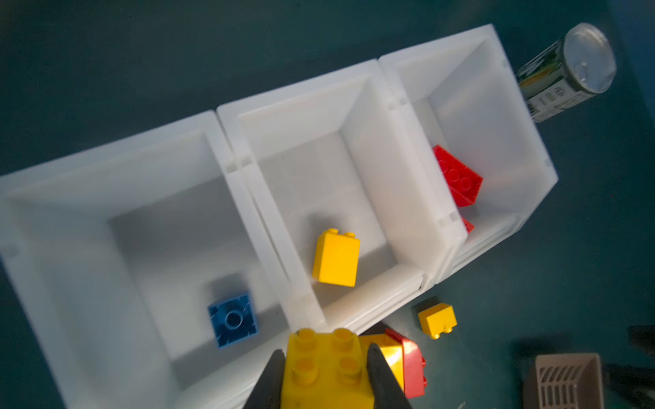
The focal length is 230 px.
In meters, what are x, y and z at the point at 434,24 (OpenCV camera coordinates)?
(0.136, -0.225, 0.283)

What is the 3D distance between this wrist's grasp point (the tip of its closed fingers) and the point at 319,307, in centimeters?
4.8

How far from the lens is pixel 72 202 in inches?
5.49

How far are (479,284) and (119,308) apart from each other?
333mm

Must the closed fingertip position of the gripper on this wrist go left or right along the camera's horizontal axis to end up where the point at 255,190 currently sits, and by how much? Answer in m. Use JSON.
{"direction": "left", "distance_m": 0.041}

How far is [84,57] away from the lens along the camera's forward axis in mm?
197

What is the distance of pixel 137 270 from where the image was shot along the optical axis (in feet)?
0.614

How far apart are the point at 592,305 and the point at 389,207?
0.319 metres

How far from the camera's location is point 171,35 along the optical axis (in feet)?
0.702

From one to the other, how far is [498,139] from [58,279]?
338 millimetres

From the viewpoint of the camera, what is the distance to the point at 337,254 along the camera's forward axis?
19.2 centimetres

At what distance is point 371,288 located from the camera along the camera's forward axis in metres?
0.215

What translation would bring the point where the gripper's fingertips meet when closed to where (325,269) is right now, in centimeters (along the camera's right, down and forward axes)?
(0.2, -1.2, 9.5)

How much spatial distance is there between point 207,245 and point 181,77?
148mm

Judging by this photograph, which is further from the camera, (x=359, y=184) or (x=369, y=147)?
(x=359, y=184)

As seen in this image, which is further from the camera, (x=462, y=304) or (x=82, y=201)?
(x=462, y=304)

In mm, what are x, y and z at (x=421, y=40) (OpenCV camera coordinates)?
(118, -202, 277)

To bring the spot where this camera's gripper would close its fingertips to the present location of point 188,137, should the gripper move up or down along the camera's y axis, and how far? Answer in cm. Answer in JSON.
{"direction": "up", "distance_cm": 9.7}

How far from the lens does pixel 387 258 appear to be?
0.786 ft

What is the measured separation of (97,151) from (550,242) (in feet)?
1.471

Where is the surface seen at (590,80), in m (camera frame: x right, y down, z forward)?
(0.290, -0.142, 0.251)

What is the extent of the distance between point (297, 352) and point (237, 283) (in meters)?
0.136

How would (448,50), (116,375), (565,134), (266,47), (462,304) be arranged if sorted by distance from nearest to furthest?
(116,375)
(448,50)
(266,47)
(462,304)
(565,134)

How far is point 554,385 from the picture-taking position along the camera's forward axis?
0.268m

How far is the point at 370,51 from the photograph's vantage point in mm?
260

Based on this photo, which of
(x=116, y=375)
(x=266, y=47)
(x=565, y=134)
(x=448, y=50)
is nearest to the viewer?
(x=116, y=375)

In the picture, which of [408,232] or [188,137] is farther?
[408,232]
